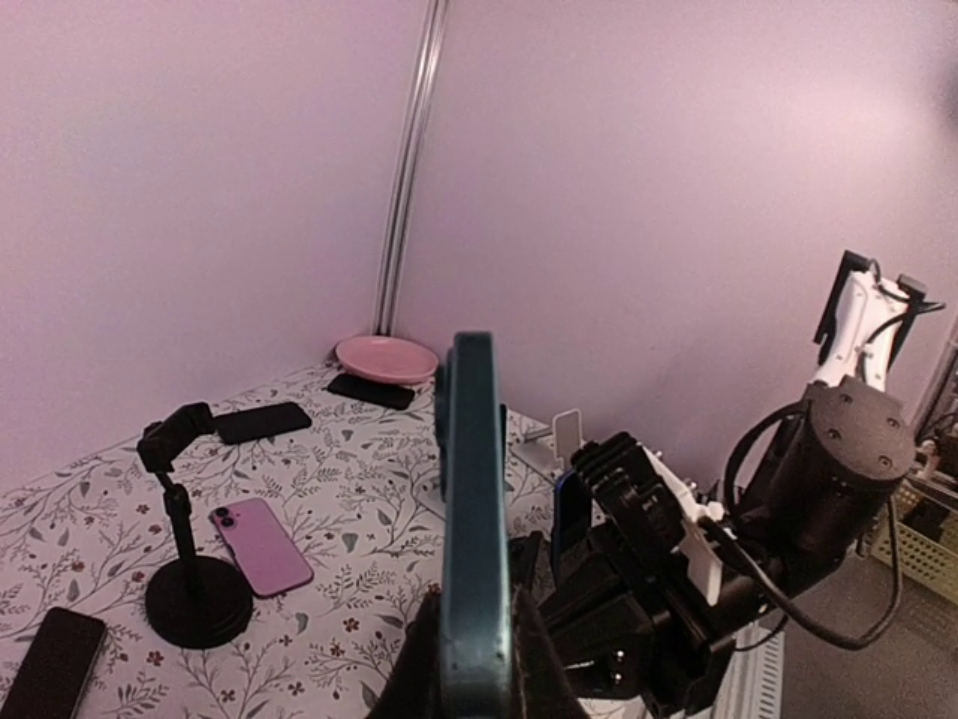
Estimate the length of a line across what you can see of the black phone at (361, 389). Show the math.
Physical span: about 14.8 cm
Endpoints: (331, 382), (411, 401)
Apparent span = sqrt((411 - 331)^2 + (401 - 382)^2) = 82 px
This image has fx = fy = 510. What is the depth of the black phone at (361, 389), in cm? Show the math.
Depth = focal length * physical span / apparent span = 510 * 14.8 / 82 = 92.0 cm
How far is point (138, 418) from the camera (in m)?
0.619
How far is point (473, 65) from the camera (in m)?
0.841
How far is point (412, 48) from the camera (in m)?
0.850
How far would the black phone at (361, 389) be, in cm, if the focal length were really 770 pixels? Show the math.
Depth = focal length * physical span / apparent span = 770 * 14.8 / 82 = 139.0 cm
